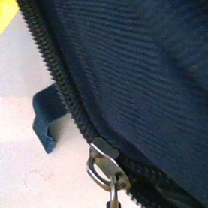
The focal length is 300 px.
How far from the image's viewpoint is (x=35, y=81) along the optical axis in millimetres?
229

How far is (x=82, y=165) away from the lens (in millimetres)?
200

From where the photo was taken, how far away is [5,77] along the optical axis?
0.25 metres

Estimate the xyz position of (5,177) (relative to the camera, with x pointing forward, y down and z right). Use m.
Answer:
(0.254, 0.064, -0.085)

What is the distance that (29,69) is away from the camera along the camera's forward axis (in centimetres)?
23.3

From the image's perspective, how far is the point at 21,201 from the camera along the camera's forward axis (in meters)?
0.24

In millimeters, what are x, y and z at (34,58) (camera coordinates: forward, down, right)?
(230, -35, -53)

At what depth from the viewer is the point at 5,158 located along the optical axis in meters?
0.25

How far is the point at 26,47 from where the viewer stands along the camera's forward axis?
0.775ft

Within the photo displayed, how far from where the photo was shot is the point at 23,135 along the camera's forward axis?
0.24 m

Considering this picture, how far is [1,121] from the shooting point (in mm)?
258
